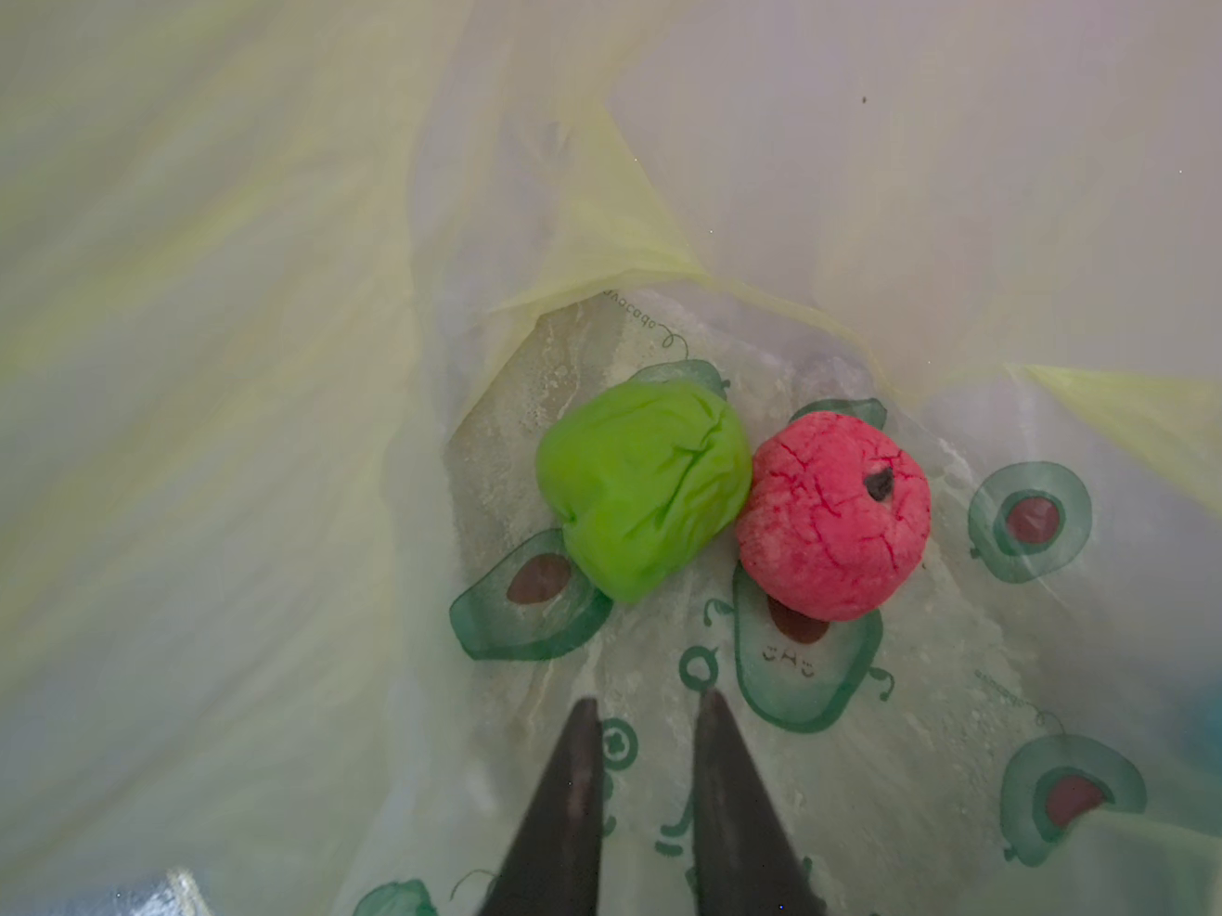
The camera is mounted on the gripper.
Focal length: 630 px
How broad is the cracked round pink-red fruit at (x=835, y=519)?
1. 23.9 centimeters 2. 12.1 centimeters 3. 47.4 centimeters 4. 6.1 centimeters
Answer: 4
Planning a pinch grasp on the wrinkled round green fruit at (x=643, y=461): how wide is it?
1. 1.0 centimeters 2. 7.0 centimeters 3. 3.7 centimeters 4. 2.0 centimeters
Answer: 2
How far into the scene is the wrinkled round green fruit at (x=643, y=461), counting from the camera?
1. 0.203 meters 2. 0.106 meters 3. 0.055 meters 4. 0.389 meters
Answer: 1
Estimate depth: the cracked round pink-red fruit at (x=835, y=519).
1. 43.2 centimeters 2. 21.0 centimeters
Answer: 2
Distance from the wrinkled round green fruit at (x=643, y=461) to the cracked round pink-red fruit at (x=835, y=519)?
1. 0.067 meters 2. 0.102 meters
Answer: 1
